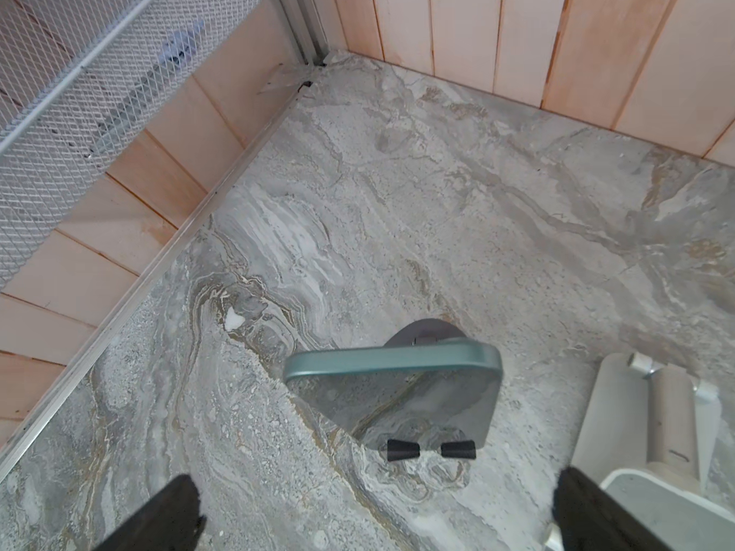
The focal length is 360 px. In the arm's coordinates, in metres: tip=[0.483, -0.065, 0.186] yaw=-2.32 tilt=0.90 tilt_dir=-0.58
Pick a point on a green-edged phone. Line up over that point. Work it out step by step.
Green-edged phone: pixel (394, 398)
Going straight down, the gripper lands at: (423, 470)
Gap right in the image ≈ 0.002 m
Gap up in the image ≈ 0.026 m
Image right, in the arm's axes = (cos(yaw), sin(yaw)) = (cos(-2.32), sin(-2.32)) = (-0.681, -0.732)
Image up, in the arm's axes = (-sin(yaw), cos(yaw)) = (0.732, -0.681)
Move = gap right × image right + gap up × image up = 0.002 × (-0.681, -0.732) + 0.026 × (0.732, -0.681) = (0.018, -0.019) m
New position = tip + move = (0.483, -0.065) + (0.018, -0.019) = (0.501, -0.084) m
Distance to move = √(0.018² + (-0.019)²) = 0.026 m
Lined up to begin with (within 0.02 m)? 0.026 ≥ 0.02, so no
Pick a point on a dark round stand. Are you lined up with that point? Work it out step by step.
Dark round stand: pixel (420, 331)
Going straight down, the gripper lands at: (423, 470)
Gap right in the image ≈ 0.003 m
Gap up in the image ≈ 0.091 m
Image right, in the arm's axes = (cos(yaw), sin(yaw)) = (cos(-2.32), sin(-2.32)) = (-0.681, -0.732)
Image up, in the arm's axes = (-sin(yaw), cos(yaw)) = (0.732, -0.681)
Move = gap right × image right + gap up × image up = 0.003 × (-0.681, -0.732) + 0.091 × (0.732, -0.681) = (0.065, -0.064) m
New position = tip + move = (0.483, -0.065) + (0.065, -0.064) = (0.548, -0.129) m
Distance to move = √(0.065² + (-0.064)²) = 0.091 m
Lined up (within 0.02 m)? 0.091 ≥ 0.02, so no
